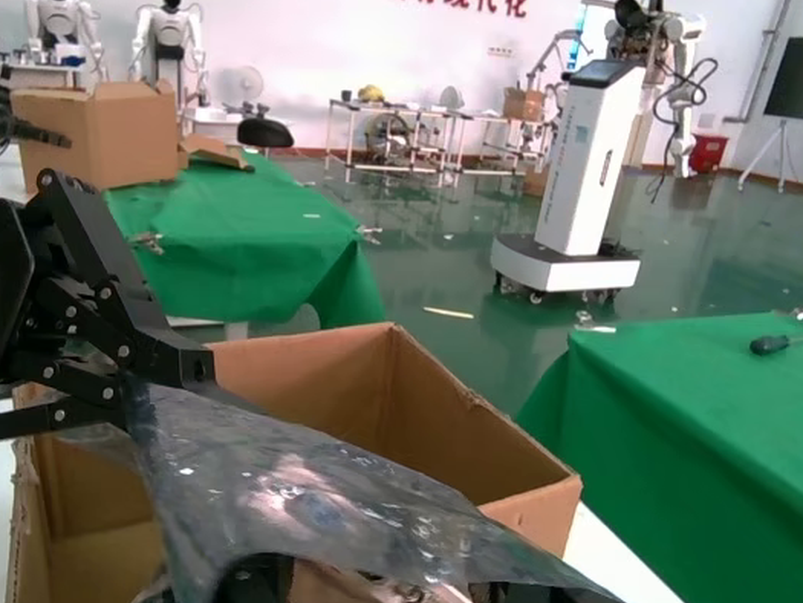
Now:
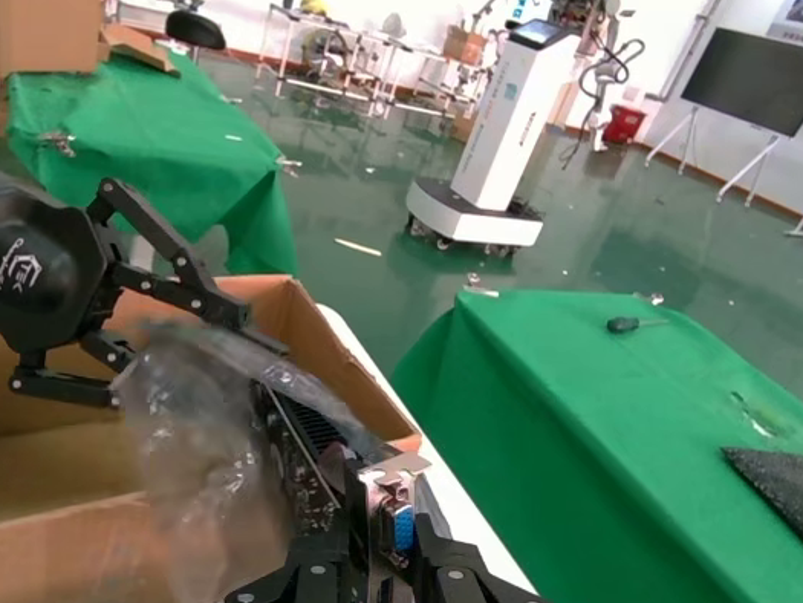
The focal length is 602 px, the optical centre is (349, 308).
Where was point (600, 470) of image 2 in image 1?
[790, 514]
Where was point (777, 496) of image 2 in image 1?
out of view
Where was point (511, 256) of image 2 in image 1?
[612, 300]
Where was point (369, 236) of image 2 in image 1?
[458, 301]
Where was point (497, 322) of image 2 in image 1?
[622, 357]
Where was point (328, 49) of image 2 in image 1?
[390, 132]
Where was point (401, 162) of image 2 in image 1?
[478, 226]
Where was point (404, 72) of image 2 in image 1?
[467, 140]
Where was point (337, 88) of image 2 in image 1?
[404, 165]
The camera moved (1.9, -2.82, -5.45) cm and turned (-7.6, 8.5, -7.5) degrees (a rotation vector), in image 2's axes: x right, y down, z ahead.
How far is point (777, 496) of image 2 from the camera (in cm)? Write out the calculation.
Same point in image 1: out of view, so can't triangulate
Depth by eye ≈ 80.7 cm
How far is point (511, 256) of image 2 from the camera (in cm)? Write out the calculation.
Same point in image 1: (612, 300)
Lens distortion: small
With the camera's turn undone = (612, 300) rotated by (7.6, -8.5, 7.5) degrees = (517, 249)
Parallax in y = 249 − 256 = -7 px, too small to triangulate
Depth by eye ≈ 345.0 cm
